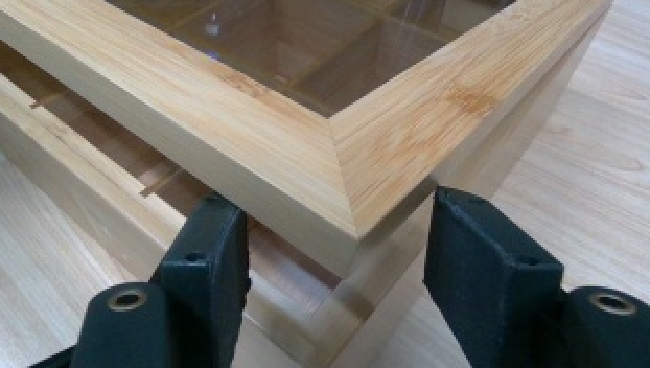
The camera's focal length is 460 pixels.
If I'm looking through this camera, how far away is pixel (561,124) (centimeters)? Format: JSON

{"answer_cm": 28.4}

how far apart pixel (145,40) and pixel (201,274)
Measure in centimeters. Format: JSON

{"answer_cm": 8.4}

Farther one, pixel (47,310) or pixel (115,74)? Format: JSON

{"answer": "pixel (47,310)"}

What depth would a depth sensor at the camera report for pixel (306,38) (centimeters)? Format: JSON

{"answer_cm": 25.5}

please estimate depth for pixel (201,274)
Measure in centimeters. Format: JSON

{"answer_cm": 6.9}

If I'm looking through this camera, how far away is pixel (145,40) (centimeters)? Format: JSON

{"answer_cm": 12.5}

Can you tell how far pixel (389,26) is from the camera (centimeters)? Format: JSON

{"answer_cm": 21.6}

